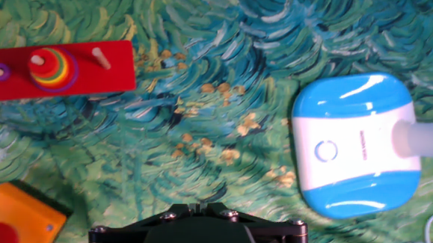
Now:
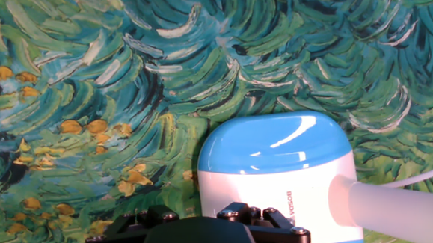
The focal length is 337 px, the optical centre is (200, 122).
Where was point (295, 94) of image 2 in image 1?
[366, 60]
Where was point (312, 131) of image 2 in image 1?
[378, 87]
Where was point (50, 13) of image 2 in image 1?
[192, 12]
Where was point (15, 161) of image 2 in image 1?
[175, 111]
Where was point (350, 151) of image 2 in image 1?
[410, 102]
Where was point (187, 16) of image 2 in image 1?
[282, 5]
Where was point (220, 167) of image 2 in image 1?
[308, 115]
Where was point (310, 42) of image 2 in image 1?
[378, 18]
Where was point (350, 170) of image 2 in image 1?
[410, 116]
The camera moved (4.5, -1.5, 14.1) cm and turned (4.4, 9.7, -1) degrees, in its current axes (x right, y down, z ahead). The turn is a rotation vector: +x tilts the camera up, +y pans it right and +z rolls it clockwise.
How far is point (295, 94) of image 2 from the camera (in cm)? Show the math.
In image 1: (366, 60)
Lens distortion: small
Without the rotation = (366, 60) rotated by (-4.4, -9.7, 1) degrees = (299, 92)
Parallax in x = 299 - 295 = 4 px, too small to triangulate
Estimated depth ≈ 34.5 cm
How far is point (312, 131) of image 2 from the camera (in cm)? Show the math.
In image 1: (378, 87)
Lens distortion: small
Without the rotation = (378, 87) rotated by (-4.4, -9.7, 1) degrees = (310, 117)
Parallax in y = 117 - 131 = -14 px
Pixels from centre = 117 - 122 = -5 px
Depth = (focal length × move down - pixels from centre × move ahead) / parallax = (337 × (-1.5) - (-5) × 14.1) / (-14) = (-505.5 - (-70.5)) / (-14) = -435 / (-14) = 31.1 cm
